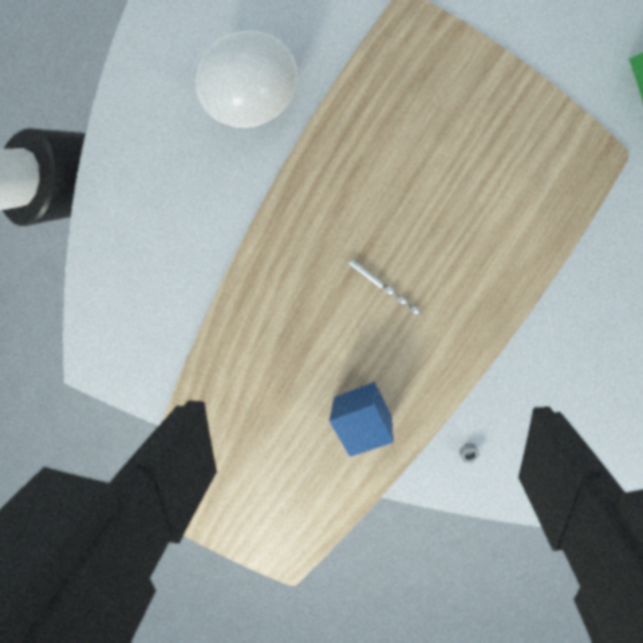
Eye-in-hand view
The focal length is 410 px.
- How far must you still advance to be level with the cube near <362, 419>?
- 17.4 centimeters.
- What is the lateral distance, with direction, from the gripper tips to the nut near <466, 449>?
- Right: 8.5 centimeters.
- How far ahead along the tool axis is the ball from the TCP?
- 13.9 centimeters.
- Measured only along the gripper's pointing direction, how far away from the fingertips is the nut near <466, 449>?
- 20.5 centimeters.
- What side-to-side motion aligns the claw with the drill bit?
- Right: 0.8 centimeters.
